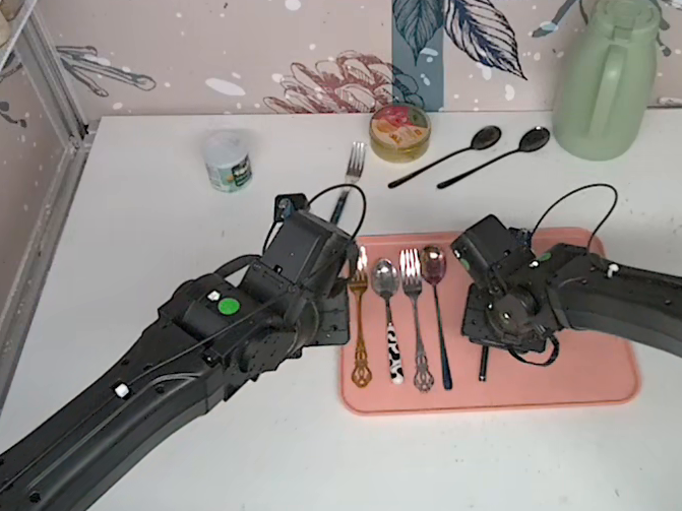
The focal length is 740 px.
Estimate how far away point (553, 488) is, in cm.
85.4
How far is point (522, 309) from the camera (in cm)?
71.5
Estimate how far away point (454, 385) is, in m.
0.930
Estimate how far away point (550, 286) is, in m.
0.690
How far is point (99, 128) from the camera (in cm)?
124.1
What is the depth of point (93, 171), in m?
1.185
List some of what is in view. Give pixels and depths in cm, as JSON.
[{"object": "black spoon near tin", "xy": [489, 135], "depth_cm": 120.3}, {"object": "yellow round tin", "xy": [399, 133], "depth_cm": 117.0}, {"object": "green plastic jug", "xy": [600, 102], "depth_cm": 103.1}]
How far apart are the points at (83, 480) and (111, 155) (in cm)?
83.9
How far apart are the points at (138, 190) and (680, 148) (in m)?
0.869
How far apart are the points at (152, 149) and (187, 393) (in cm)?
78.5
